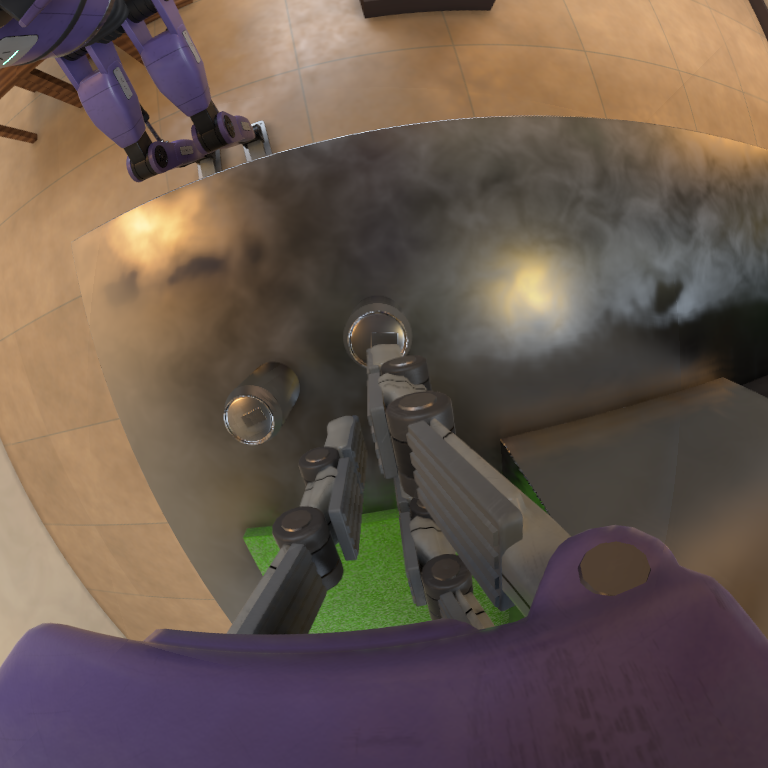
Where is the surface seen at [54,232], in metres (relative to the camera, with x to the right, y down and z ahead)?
(-1.531, -0.704, 1.179)

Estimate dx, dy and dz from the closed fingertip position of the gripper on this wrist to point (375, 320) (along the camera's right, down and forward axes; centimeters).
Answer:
(-0.3, -8.3, 18.5)

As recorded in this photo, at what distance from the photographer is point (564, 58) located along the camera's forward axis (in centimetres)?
101.8

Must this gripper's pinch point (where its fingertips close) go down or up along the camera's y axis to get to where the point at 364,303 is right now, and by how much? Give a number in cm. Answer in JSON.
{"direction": "up", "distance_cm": 10.5}

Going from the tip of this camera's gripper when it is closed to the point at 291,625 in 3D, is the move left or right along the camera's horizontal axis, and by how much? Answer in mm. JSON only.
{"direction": "left", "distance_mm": 17}

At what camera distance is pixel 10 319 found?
4.222 ft

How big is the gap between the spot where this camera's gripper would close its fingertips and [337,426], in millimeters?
18

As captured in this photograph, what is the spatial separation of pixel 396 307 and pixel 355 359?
0.211ft

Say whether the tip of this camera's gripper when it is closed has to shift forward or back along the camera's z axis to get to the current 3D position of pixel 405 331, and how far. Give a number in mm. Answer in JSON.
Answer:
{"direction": "forward", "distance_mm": 186}

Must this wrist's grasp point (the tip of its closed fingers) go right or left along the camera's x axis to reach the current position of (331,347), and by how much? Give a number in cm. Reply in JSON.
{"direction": "left", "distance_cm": 6.0}

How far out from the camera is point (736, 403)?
15.51 inches

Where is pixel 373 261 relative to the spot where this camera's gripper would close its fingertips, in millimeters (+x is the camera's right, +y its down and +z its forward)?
(-8, -170, 280)

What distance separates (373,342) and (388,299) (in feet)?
0.274

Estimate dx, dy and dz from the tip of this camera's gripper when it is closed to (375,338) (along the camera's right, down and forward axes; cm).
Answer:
(-0.4, -6.7, 18.9)

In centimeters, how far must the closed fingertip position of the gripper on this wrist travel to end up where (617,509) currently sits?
29.9

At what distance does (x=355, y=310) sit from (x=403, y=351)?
6.0 cm

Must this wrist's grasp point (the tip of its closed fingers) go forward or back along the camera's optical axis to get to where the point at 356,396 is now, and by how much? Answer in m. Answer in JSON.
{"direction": "forward", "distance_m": 0.331}

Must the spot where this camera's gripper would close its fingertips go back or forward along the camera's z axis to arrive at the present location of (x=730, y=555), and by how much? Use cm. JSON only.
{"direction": "forward", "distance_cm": 5.4}

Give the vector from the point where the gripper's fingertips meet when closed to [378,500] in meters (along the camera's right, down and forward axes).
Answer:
(-0.004, 0.140, 0.380)

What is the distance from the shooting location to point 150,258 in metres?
0.411
